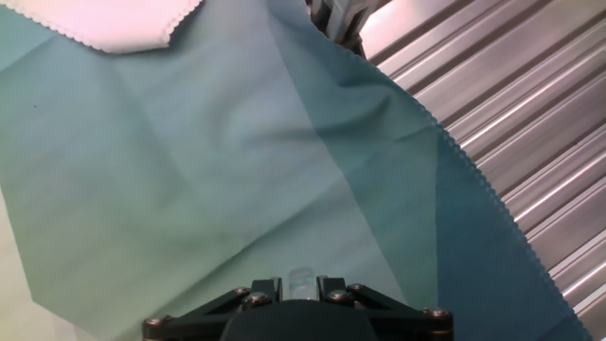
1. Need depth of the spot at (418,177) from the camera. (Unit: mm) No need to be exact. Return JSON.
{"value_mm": 368}
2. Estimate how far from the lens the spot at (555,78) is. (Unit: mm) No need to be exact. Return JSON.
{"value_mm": 384}
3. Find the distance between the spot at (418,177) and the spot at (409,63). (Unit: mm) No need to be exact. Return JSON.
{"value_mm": 100}
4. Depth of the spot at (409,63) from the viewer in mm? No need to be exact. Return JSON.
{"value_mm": 375}
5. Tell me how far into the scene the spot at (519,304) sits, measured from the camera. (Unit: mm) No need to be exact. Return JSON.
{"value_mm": 375}
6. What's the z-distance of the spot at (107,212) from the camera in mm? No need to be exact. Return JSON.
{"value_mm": 352}
